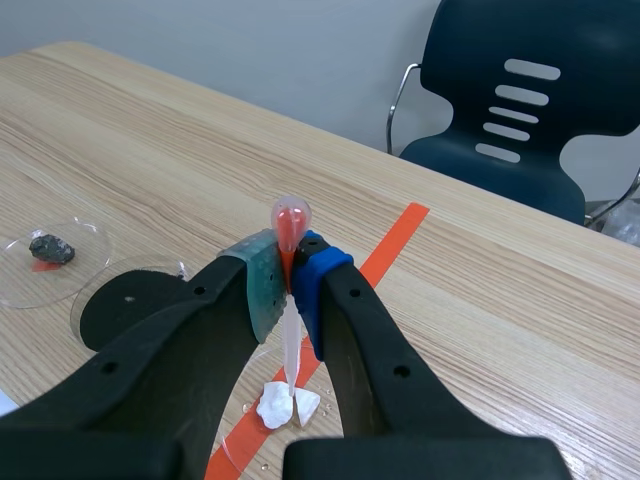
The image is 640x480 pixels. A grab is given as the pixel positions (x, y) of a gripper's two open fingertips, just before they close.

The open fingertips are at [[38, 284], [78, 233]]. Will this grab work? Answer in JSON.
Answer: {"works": true}

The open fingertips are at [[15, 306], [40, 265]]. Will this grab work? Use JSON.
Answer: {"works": false, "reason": "finger_hits_object"}

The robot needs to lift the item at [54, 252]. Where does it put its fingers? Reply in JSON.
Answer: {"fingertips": [[47, 274], [66, 238]]}

